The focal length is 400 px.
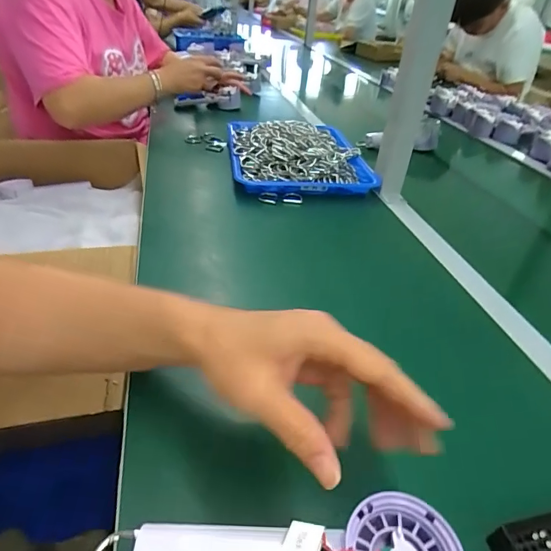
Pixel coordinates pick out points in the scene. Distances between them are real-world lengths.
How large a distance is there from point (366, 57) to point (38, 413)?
2263 millimetres

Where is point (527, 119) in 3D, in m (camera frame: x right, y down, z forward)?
(0.687, -0.425, 1.089)

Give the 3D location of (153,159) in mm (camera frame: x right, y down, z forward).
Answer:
(-243, -231, 797)

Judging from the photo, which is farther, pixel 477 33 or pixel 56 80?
pixel 477 33

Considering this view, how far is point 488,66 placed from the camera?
1.720 metres

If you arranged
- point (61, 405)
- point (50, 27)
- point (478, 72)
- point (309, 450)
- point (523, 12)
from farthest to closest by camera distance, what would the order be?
1. point (478, 72)
2. point (523, 12)
3. point (50, 27)
4. point (61, 405)
5. point (309, 450)

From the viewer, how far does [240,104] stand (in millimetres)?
1152

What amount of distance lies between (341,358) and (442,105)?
47.85 inches

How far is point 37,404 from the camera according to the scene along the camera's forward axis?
44.5cm

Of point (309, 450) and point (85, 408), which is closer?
point (309, 450)

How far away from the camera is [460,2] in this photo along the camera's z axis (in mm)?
1474

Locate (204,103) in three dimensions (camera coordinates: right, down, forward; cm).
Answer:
(-19.5, -47.4, 110.1)

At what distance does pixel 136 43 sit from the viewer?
1056 mm

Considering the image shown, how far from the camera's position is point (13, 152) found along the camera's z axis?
34.94 inches

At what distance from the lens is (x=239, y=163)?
0.720m

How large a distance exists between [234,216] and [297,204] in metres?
0.122

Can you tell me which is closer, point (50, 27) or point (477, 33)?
point (50, 27)

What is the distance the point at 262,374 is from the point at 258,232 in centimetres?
50.3

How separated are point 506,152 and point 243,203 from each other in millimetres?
771

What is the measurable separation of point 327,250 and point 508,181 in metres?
0.624

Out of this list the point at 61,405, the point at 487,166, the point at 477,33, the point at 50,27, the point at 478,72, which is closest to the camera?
the point at 61,405

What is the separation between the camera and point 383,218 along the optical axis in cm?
67.7

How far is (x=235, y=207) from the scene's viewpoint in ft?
2.306
